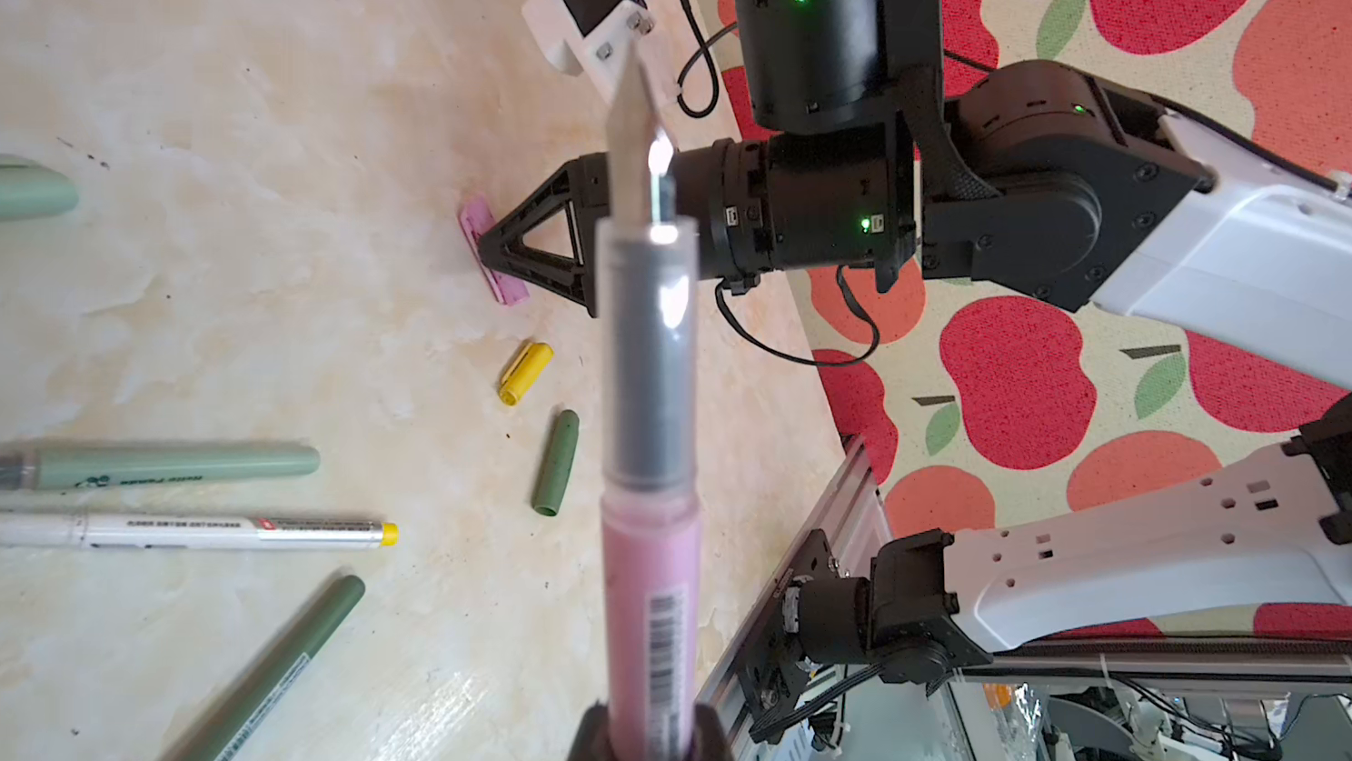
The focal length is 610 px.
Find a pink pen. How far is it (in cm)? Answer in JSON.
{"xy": [661, 610], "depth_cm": 6.9}
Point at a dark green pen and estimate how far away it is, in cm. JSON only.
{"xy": [219, 739], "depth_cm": 19.5}
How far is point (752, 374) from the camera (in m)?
0.575
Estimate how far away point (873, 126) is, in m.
0.238
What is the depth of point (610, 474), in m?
0.066
